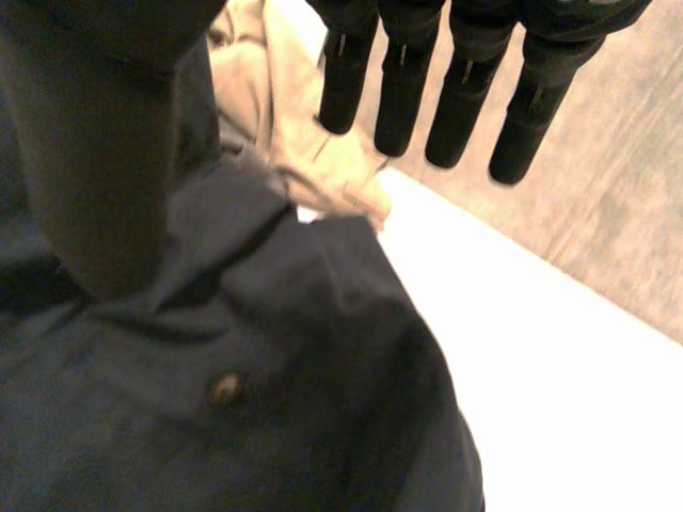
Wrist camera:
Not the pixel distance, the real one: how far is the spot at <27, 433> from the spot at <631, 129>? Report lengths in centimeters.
65.0 centimetres
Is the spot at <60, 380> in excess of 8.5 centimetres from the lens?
yep
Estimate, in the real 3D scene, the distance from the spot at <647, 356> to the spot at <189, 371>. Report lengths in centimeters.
51.2 centimetres
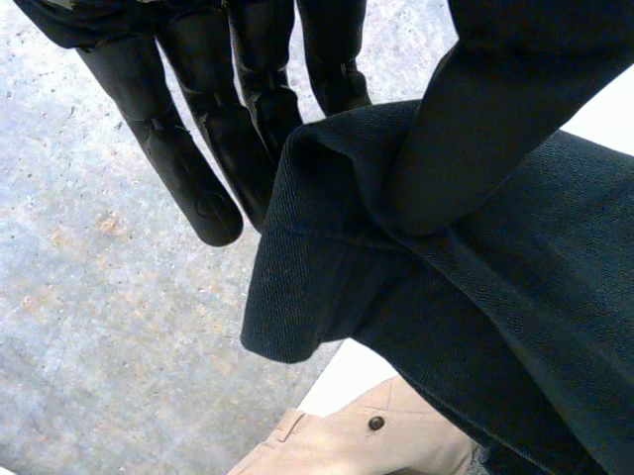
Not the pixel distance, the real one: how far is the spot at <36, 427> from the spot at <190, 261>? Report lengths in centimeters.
29.3 centimetres
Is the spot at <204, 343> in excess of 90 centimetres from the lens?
nope
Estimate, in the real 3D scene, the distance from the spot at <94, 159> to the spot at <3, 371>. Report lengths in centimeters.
29.9 centimetres
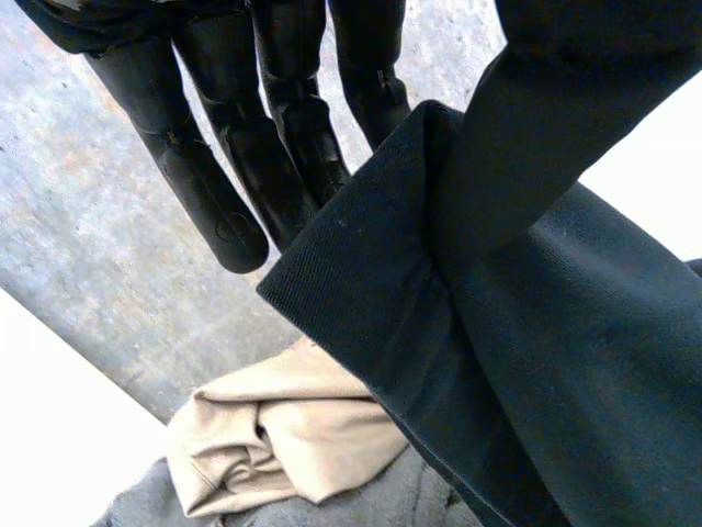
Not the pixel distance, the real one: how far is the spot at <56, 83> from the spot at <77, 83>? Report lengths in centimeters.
2.2 centimetres
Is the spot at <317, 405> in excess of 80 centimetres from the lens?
nope
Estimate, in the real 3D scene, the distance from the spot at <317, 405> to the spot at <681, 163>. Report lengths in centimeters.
61.4 centimetres
